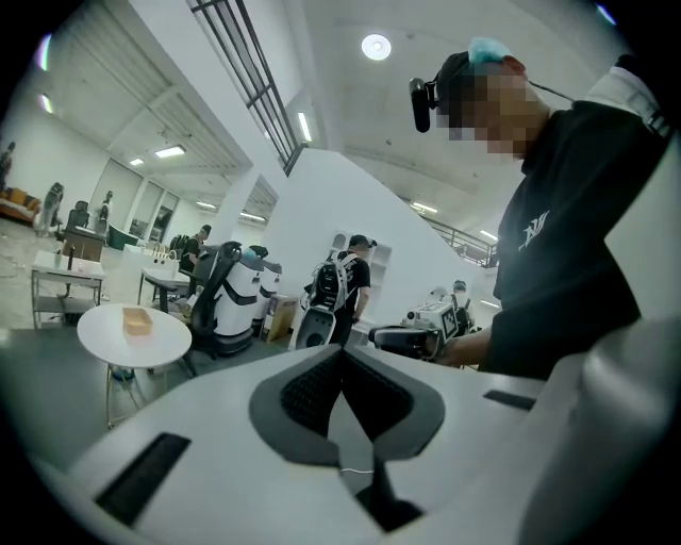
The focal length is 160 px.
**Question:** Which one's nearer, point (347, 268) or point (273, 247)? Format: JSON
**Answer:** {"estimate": "point (347, 268)"}

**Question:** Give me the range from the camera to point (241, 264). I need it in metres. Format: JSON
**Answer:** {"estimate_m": 1.40}

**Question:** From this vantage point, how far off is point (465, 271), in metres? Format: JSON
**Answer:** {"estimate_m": 2.54}

